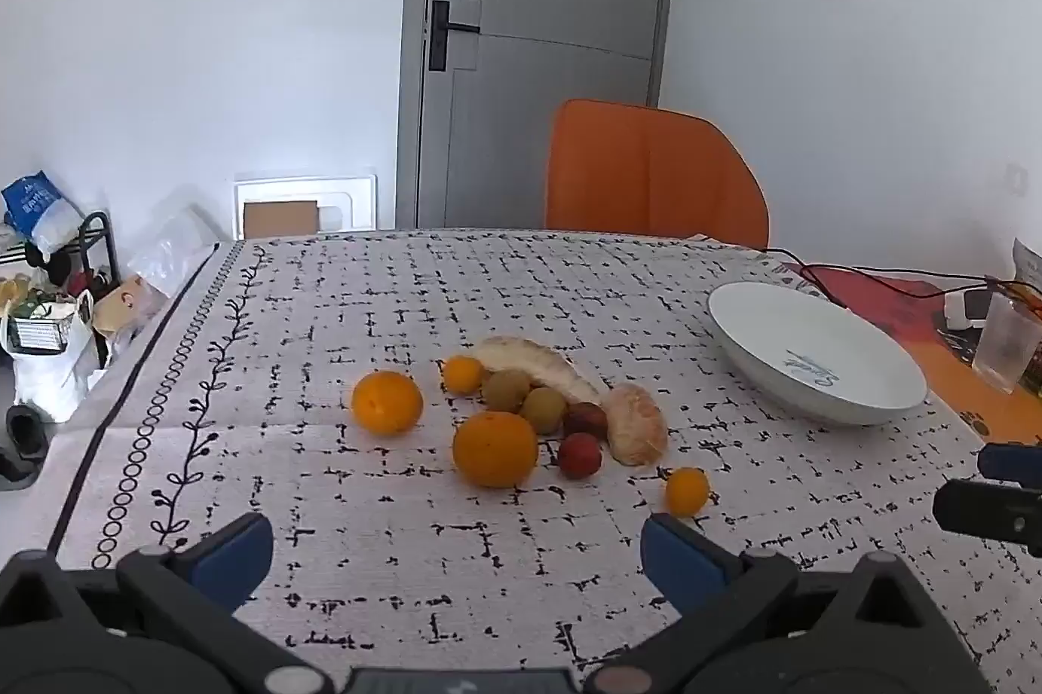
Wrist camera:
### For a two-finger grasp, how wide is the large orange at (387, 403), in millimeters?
39 mm.

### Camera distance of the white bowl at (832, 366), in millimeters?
413 mm.

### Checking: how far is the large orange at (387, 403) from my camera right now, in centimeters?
30.0 cm.

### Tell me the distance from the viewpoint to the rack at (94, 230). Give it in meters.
1.518 m.

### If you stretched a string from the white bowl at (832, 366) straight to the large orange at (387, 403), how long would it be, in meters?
0.381 m.

